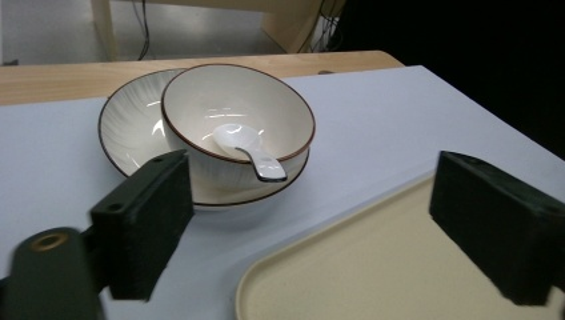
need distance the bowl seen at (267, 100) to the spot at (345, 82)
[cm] approx. 24.8cm
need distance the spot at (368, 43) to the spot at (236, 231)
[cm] approx. 140.6cm
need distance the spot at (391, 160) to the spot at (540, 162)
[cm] approx. 29.5cm
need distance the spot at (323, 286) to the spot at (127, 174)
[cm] approx. 16.1cm
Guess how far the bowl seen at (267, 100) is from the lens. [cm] approx. 25.9cm
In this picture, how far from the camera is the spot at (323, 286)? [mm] approx. 210mm
